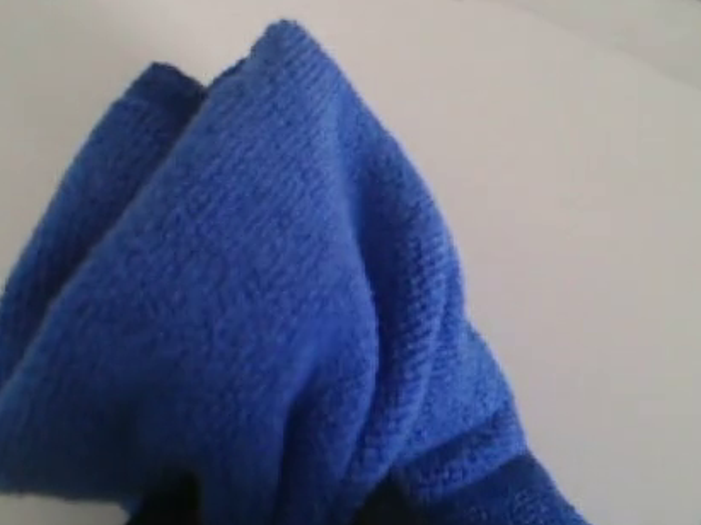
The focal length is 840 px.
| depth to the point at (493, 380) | 11.6 cm. |
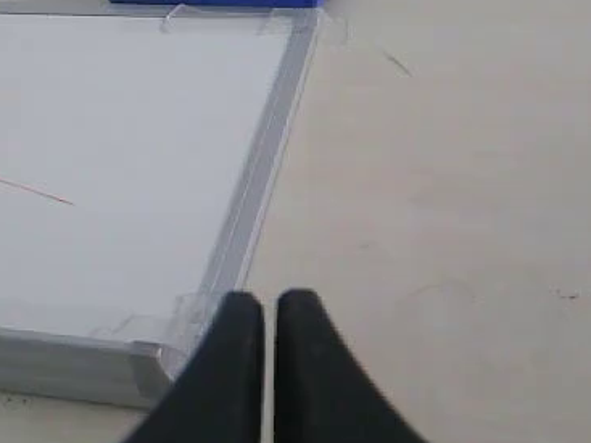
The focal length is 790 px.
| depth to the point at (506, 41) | 48.7 cm. |
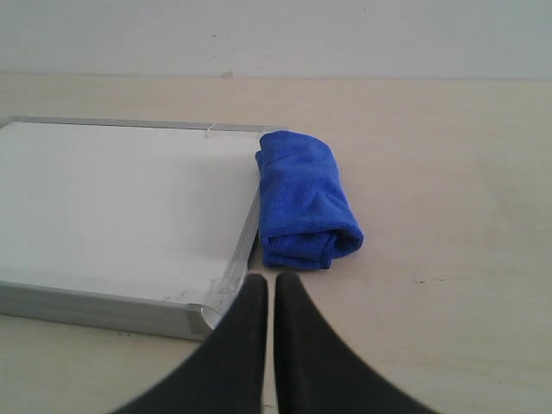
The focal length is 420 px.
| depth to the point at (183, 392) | 6.4 cm. |
